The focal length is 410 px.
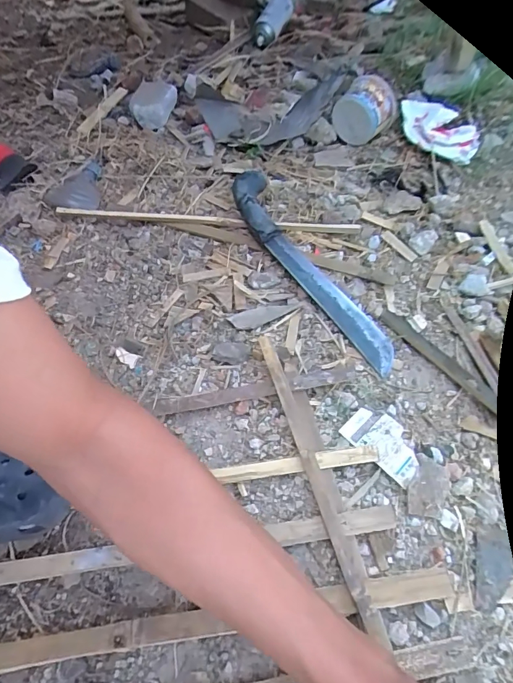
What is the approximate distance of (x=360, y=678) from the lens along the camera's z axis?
271 mm

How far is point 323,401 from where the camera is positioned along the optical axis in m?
0.485

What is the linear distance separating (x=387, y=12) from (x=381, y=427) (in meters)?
1.163

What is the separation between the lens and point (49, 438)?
9.35 inches

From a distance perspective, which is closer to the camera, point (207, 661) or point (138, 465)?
point (138, 465)

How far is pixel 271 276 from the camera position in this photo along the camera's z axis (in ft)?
1.962

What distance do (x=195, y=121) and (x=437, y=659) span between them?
0.926m

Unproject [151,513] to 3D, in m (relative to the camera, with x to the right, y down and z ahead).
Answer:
(-0.067, 0.109, 0.261)

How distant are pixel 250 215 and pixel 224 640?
0.521 m

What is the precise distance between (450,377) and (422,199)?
1.111 ft

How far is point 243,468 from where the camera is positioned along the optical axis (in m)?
0.432

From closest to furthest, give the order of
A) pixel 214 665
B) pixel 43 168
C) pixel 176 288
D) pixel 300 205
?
pixel 214 665 → pixel 176 288 → pixel 300 205 → pixel 43 168

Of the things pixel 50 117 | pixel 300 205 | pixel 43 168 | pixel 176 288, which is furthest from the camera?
pixel 50 117

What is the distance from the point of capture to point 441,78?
80.8 cm

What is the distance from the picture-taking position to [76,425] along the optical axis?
0.237m

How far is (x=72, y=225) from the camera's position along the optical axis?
695 mm

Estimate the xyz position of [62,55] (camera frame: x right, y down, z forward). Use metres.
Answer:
(-0.475, -0.700, 1.004)

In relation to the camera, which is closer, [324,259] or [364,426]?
[364,426]

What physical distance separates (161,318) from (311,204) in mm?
307

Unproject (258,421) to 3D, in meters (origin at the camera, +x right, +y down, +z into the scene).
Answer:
(0.002, 0.093, 0.477)

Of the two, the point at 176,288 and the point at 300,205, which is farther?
the point at 300,205

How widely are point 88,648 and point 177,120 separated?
89.8 cm

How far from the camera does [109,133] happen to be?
81.6cm
